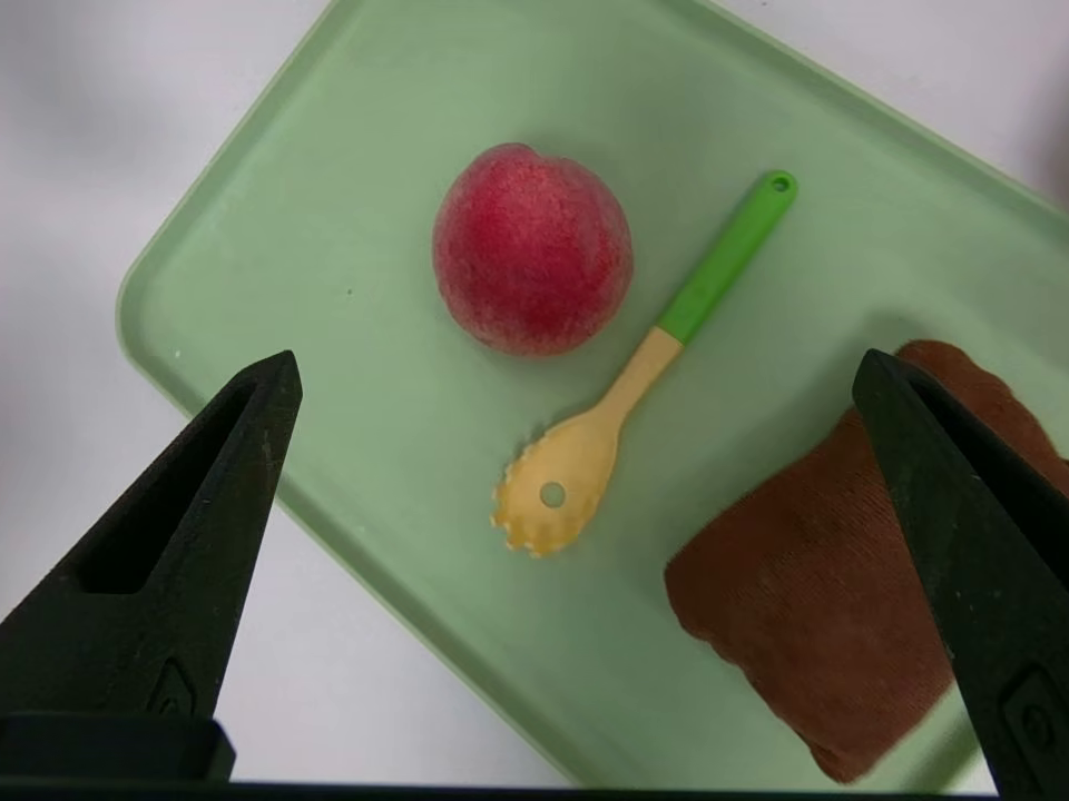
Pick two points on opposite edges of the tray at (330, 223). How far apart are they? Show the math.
Physical size ≈ 27.6 cm
Edges: (452, 670), (881, 104)
Apparent size = √((881 - 452)² + (670 - 104)²) = 710 px
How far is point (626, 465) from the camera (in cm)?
28.4
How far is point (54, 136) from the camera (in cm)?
36.3
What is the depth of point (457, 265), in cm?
24.3
